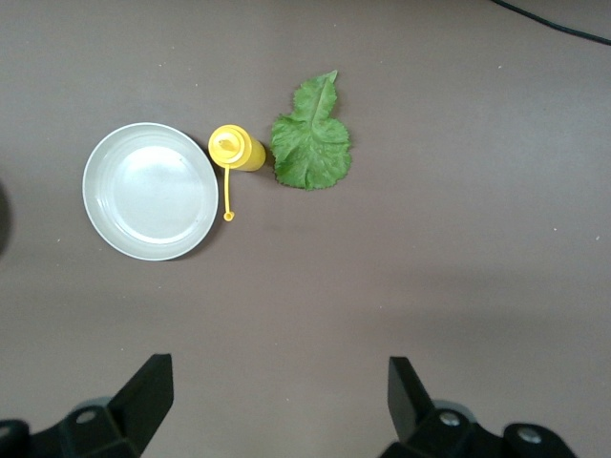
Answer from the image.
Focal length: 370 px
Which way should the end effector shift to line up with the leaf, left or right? Hmm, right.
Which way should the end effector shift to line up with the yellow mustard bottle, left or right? Hmm, left.
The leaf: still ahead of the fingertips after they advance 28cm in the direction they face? yes
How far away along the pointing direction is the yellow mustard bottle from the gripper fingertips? 24.6cm or so.
